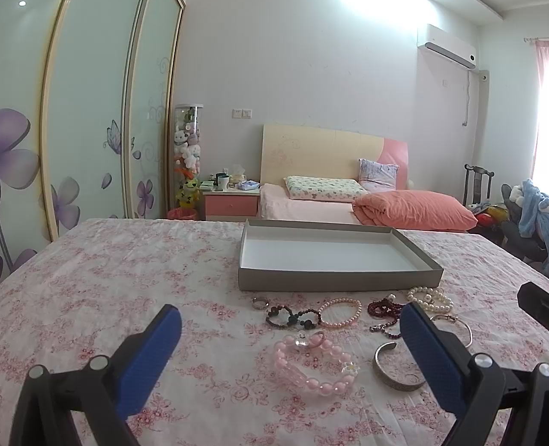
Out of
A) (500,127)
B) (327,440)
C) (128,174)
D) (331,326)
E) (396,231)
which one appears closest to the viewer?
(327,440)

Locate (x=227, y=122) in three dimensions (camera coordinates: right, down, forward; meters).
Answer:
(-0.437, -0.920, 2.278)

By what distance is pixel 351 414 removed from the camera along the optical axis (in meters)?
0.176

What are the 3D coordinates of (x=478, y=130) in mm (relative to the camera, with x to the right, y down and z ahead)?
(2553, -1219, 2440)

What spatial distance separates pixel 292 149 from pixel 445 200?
1.403 metres

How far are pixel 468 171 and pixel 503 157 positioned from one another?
613 millimetres

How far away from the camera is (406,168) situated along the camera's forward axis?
2.458 metres

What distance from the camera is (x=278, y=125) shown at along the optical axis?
2.278m

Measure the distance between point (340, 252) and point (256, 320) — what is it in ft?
0.823

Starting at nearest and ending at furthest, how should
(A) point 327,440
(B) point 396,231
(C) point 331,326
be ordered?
(A) point 327,440
(C) point 331,326
(B) point 396,231

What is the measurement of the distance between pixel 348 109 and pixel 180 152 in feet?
5.290

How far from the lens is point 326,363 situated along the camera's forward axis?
9.32 inches

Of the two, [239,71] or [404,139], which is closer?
[239,71]

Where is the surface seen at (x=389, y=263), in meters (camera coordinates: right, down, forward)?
(0.215, 0.075, 0.456)

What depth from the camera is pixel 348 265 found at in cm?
44.3

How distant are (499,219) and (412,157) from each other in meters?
1.170

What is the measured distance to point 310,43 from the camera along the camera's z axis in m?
2.089

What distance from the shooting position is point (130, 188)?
1.515 m

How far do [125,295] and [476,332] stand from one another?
19.24 inches

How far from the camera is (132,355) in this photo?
0.069 meters

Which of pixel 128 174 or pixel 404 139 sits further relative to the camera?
pixel 404 139

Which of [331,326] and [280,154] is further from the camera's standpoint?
[280,154]

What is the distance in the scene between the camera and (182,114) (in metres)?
2.039
